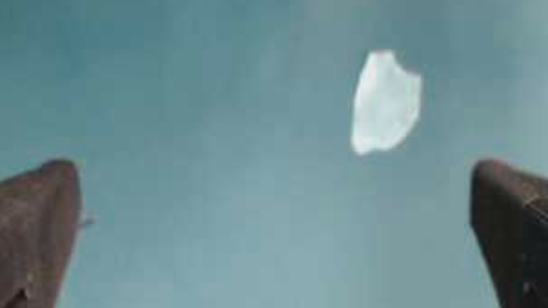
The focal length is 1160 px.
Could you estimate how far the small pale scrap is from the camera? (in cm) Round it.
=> 21
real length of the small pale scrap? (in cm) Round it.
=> 2
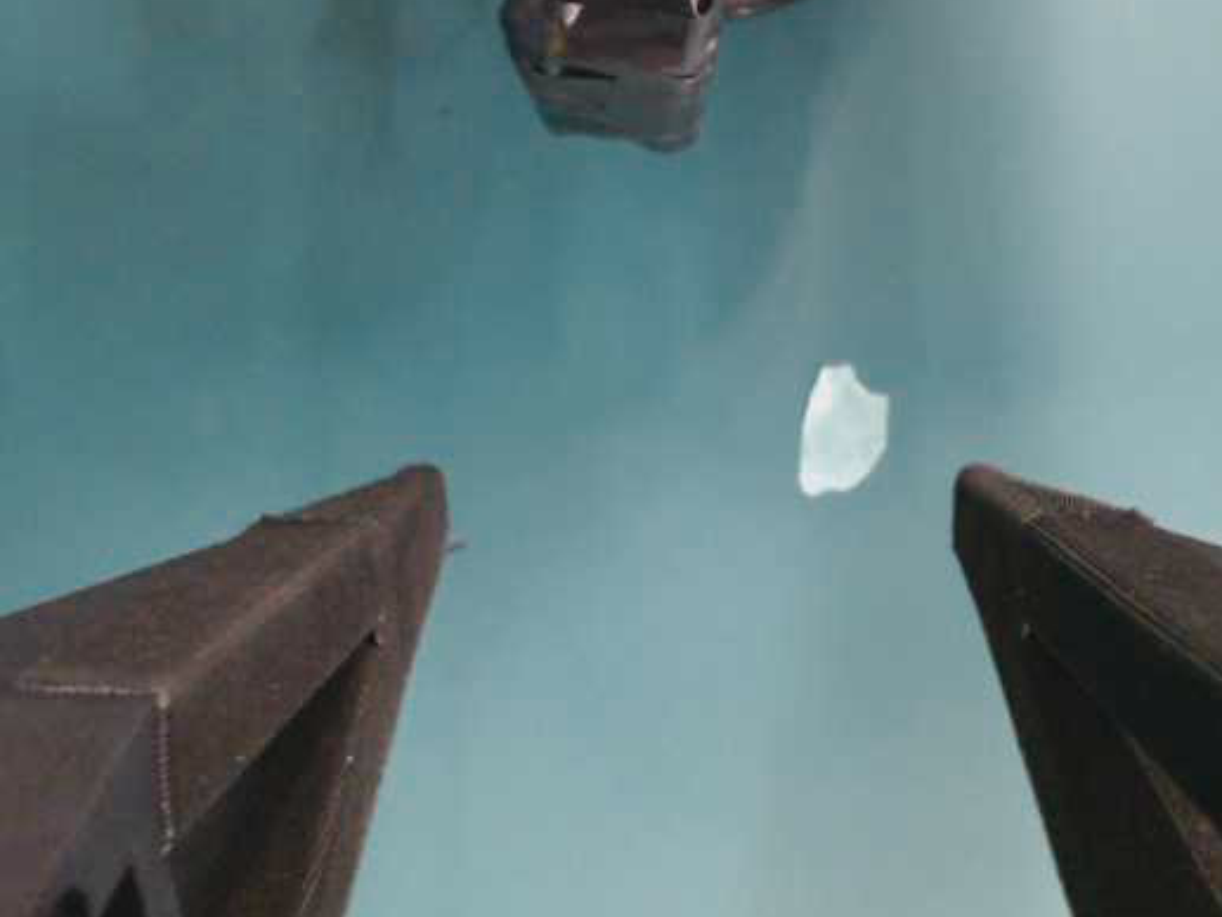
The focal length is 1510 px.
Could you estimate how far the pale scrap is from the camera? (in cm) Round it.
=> 21
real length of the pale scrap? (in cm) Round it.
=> 2
